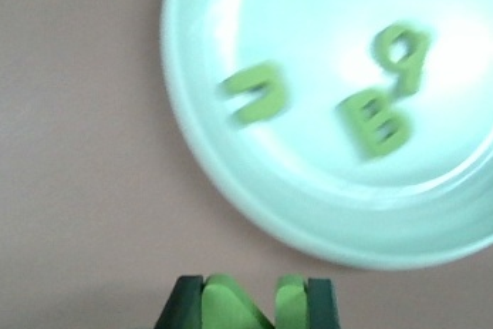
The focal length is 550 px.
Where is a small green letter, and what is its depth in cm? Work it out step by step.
Position in the image: (377, 124)
Edge pixels: (359, 93), (394, 148)
Span in pixels = √((394 - 359)² + (148 - 93)²) = 65 px
Physical span ≈ 3.0 cm
Distance from the camera = focal length × physical span / span in pixels = 550 × 3.0 / 65 = 25.4 cm
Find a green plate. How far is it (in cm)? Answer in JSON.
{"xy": [384, 19], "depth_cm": 26.2}
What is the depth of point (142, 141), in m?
0.245
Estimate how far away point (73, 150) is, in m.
0.240
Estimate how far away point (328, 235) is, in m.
0.229
